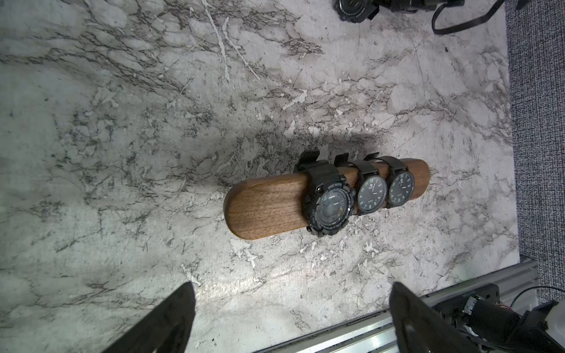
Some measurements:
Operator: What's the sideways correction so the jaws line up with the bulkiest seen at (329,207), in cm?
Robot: 3.7 to the right
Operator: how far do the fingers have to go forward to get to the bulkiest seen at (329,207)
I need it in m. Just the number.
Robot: 0.087
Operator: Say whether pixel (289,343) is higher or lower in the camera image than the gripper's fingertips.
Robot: lower
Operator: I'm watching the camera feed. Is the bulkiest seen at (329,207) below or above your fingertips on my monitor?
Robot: above
